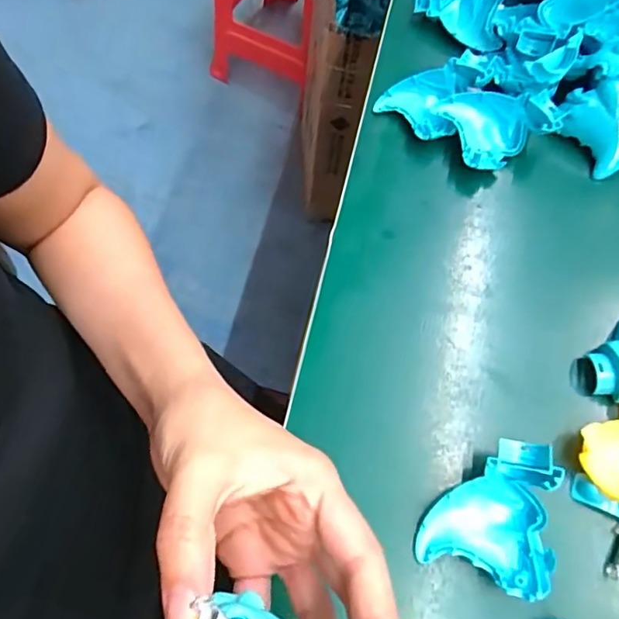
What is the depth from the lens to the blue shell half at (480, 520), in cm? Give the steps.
Opposite edges: (507, 438), (508, 594)
Physical span across the view ≈ 7.6 cm
Apparent span = sqrt((508 - 507)^2 + (594 - 438)^2) = 156 px
Focal length ≈ 520 px
Depth = focal length * physical span / apparent span = 520 * 7.6 / 156 = 25.3 cm
